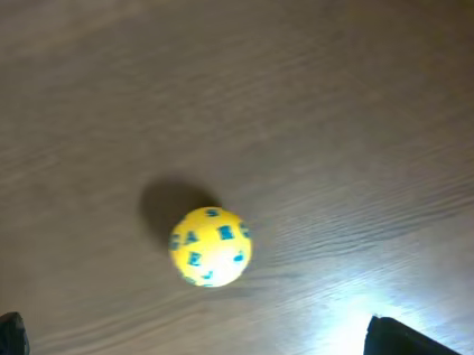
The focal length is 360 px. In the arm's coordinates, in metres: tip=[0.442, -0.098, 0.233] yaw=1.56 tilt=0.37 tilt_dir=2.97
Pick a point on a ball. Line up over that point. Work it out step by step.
Ball: at (210, 241)
Spot straight below the gripper: (186, 229)
Error right in the picture ≈ 0.018 m
Error up in the picture ≈ -0.008 m
Picture right, in the arm's axes = (cos(yaw), sin(yaw)) = (cos(1.56), sin(1.56)) = (0.011, 1.000)
Picture up, in the arm's axes = (-sin(yaw), cos(yaw)) = (-1.000, 0.011)
Move = error right · picture right + error up · picture up = 0.018 · (0.011, 1.000) + (-0.008) · (-1.000, 0.011) = (0.008, 0.018) m
Target = tip + move = (0.442, -0.098) + (0.008, 0.018) = (0.450, -0.080) m
Length of the move = √(0.008² + 0.018²) = 0.01970 m
Already lined up (within 0.02 m)? 0.01970 < 0.02, so yes
